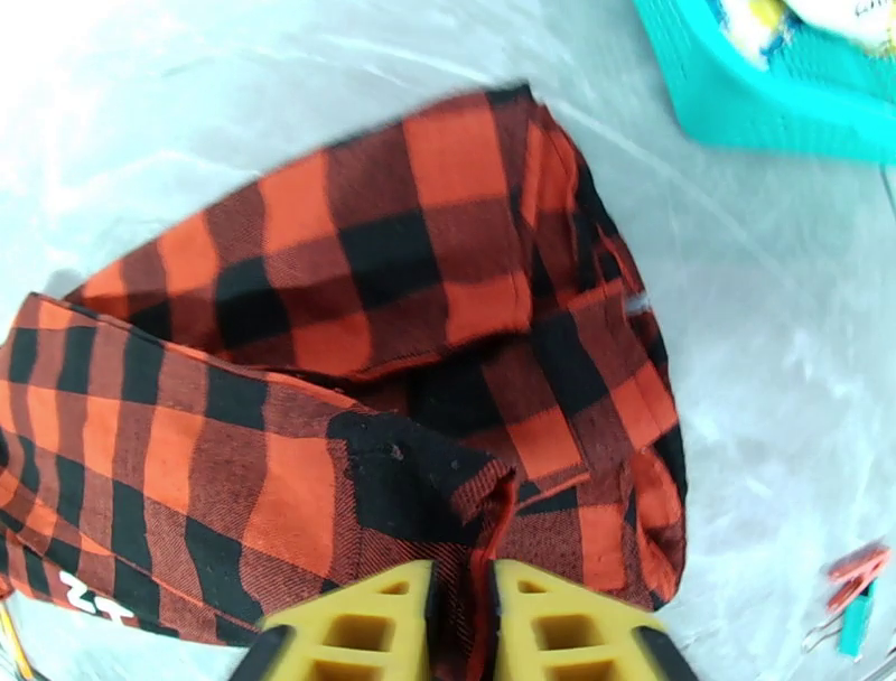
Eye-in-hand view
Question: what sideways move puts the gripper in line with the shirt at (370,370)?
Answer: 0.040 m to the left

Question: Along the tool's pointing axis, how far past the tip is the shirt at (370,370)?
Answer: 0.112 m

